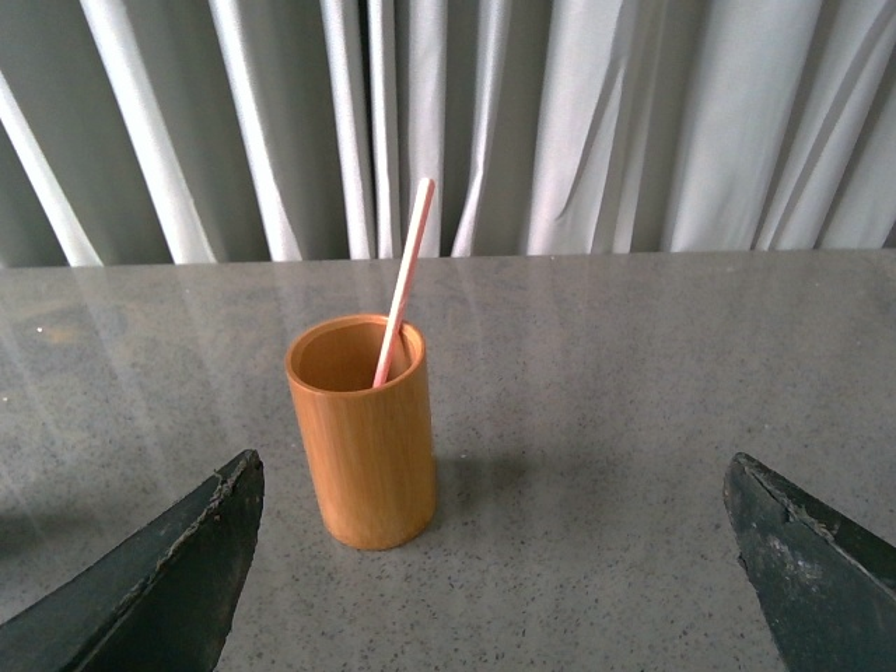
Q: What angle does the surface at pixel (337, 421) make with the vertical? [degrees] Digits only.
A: 0
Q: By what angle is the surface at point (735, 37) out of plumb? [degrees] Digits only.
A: 2
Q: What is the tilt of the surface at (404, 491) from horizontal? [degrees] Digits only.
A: 90
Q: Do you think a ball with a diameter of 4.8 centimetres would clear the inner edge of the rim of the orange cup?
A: yes
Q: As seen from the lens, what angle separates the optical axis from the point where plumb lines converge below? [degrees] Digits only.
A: 57
